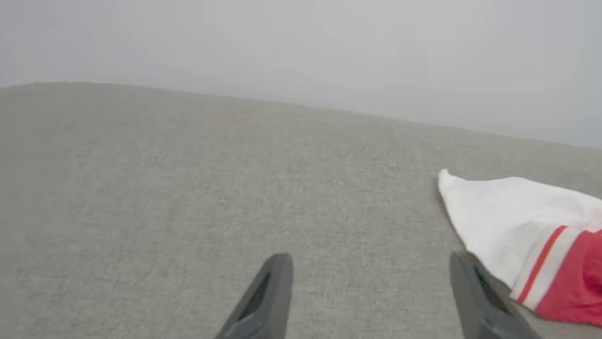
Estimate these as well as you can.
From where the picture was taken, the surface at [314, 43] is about 51 centimetres away.
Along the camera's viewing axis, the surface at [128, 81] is 55 centimetres out.
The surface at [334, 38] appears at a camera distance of 51 centimetres.
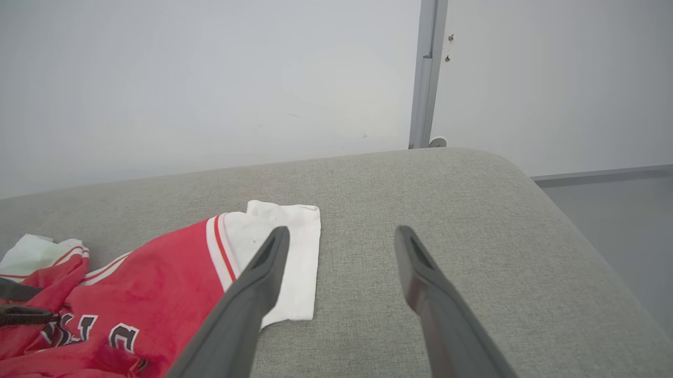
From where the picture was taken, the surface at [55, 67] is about 45 centimetres away.
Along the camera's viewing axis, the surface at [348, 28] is 46 centimetres out.
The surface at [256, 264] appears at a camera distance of 8 centimetres.
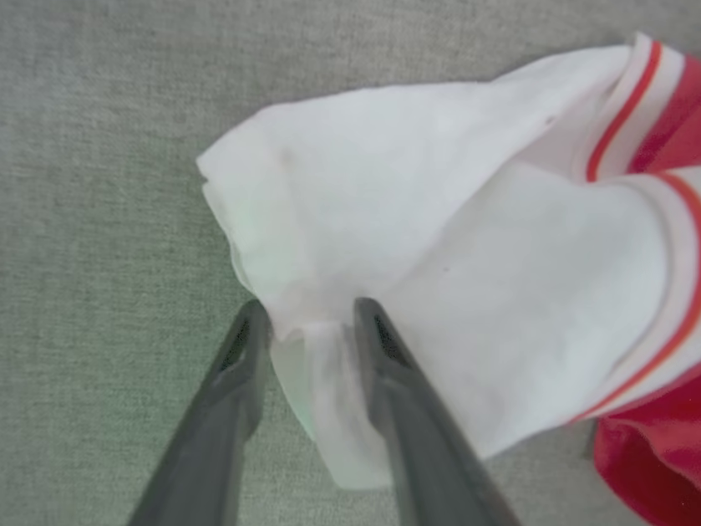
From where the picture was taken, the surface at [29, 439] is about 11 centimetres away.
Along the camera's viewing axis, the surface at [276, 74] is 11 centimetres out.
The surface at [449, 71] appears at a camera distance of 11 centimetres.
